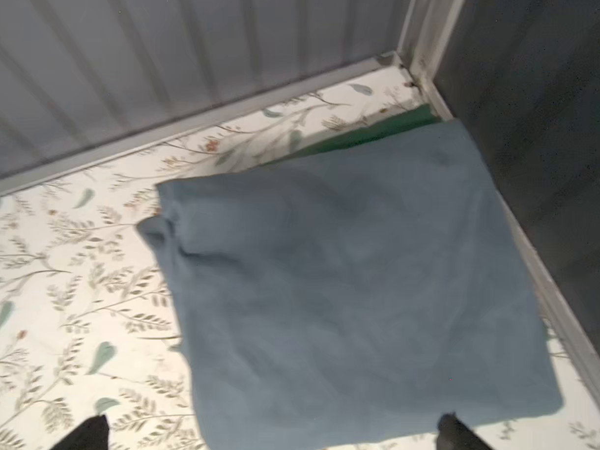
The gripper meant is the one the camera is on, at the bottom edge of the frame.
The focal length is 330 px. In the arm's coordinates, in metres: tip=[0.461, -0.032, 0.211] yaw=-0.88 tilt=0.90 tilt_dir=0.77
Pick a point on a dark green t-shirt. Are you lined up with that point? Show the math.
Dark green t-shirt: pixel (360, 138)
Spot straight below the gripper: (293, 419)
Error right in the picture ≈ 0.070 m
Error up in the picture ≈ 0.223 m
Picture right, in the arm's axes = (cos(yaw), sin(yaw)) = (cos(-0.88), sin(-0.88)) = (0.637, -0.771)
Picture up, in the arm's axes = (-sin(yaw), cos(yaw)) = (0.771, 0.637)
Move = error right × picture right + error up × picture up = 0.070 × (0.637, -0.771) + 0.223 × (0.771, 0.637) = (0.217, 0.088) m
Target = tip + move = (0.461, -0.032) + (0.217, 0.088) = (0.678, 0.056) m
Length of the move = √(0.217² + 0.088²) = 0.234 m
Lined up (within 0.02 m)? 0.234 ≥ 0.02, so no
